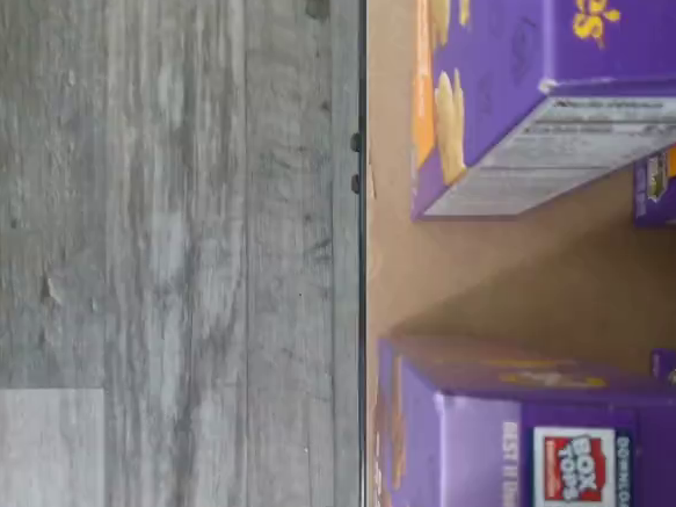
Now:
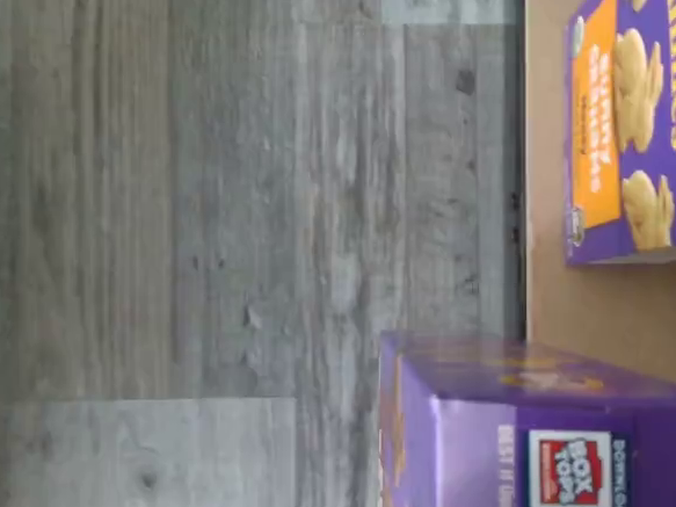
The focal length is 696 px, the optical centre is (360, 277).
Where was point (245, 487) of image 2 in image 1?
[42, 496]
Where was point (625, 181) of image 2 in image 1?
[436, 92]
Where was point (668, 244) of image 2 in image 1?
[462, 164]
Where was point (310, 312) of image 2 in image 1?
[124, 283]
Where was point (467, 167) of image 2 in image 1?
[320, 108]
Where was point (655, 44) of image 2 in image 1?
out of view
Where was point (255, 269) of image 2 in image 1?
[56, 230]
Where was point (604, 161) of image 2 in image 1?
[425, 74]
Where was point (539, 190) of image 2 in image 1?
[381, 128]
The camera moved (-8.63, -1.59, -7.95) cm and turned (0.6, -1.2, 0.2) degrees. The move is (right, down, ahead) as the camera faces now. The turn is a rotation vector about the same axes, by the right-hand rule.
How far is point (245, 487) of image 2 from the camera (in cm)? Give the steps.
Same point in image 1: (42, 496)
Lens distortion: small
With the camera's turn undone = (42, 496) rotated by (-0.6, 1.2, -0.2) degrees = (59, 503)
Shift in x = 59 - 245 = -186 px
Pixels from centre = 59 - 360 = -301 px
Depth = (focal length × move right - pixels from centre × move ahead) / shift = (696 × (-8.63) - (-301) × (-7.95)) / (-186) = (-6006.48 - 2392.95) / (-186) = -8399.43 / (-186) = 45.2 cm
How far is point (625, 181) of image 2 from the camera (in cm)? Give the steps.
Same point in image 1: (436, 92)
Lens distortion: small
With the camera's turn undone = (436, 92) rotated by (-0.6, 1.2, -0.2) degrees = (450, 99)
Shift in x = 450 - 625 = -175 px
Pixels from centre = 450 - 360 = 90 px
Depth = (focal length × move right - pixels from centre × move ahead) / shift = (696 × (-8.63) - 90 × (-7.95)) / (-175) = (-6006.48 - (-715.5)) / (-175) = -5290.98 / (-175) = 30.2 cm
